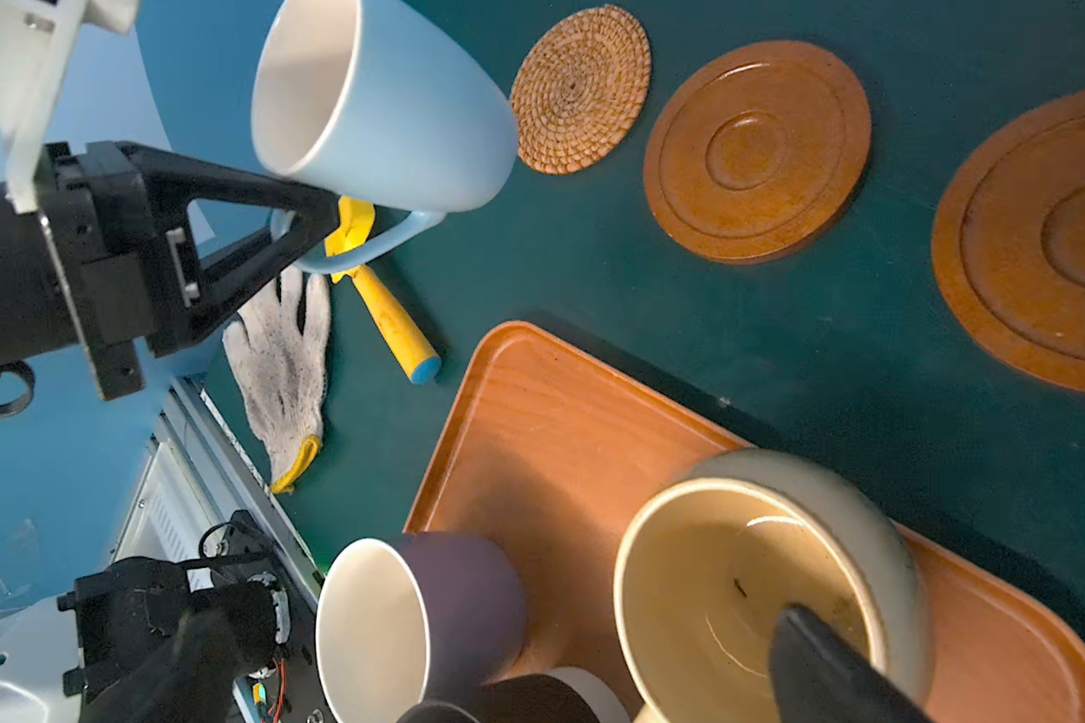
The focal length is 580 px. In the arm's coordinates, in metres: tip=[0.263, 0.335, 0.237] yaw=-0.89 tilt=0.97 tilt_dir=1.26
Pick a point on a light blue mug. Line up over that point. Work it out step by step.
Light blue mug: at (401, 110)
Spot straight below the gripper: (790, 550)
Error right in the picture ≈ -0.077 m
Error up in the picture ≈ 0.153 m
Picture right, in the arm's axes = (cos(yaw), sin(yaw)) = (cos(-0.89), sin(-0.89)) = (0.629, -0.777)
Picture up, in the arm's axes = (-sin(yaw), cos(yaw)) = (0.777, 0.629)
Move = error right * picture right + error up * picture up = -0.077 * (0.629, -0.777) + 0.153 * (0.777, 0.629) = (0.070, 0.156) m
New position = tip + move = (0.263, 0.335) + (0.070, 0.156) = (0.333, 0.491) m
Distance to move = sqrt(0.070^2 + 0.156^2) = 0.171 m
Already lined up (within 0.02 m)? 0.171 >= 0.02, so no
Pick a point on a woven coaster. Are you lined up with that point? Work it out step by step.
Woven coaster: at (579, 87)
Spot straight below the gripper: (790, 550)
Error right in the picture ≈ -0.087 m
Error up in the picture ≈ 0.261 m
Picture right, in the arm's axes = (cos(yaw), sin(yaw)) = (cos(-0.89), sin(-0.89)) = (0.629, -0.777)
Picture up, in the arm's axes = (-sin(yaw), cos(yaw)) = (0.777, 0.629)
Move = error right * picture right + error up * picture up = -0.087 * (0.629, -0.777) + 0.261 * (0.777, 0.629) = (0.148, 0.232) m
New position = tip + move = (0.263, 0.335) + (0.148, 0.232) = (0.411, 0.567) m
Distance to move = sqrt(0.148^2 + 0.232^2) = 0.275 m
Lined up (within 0.02 m)? 0.275 >= 0.02, so no
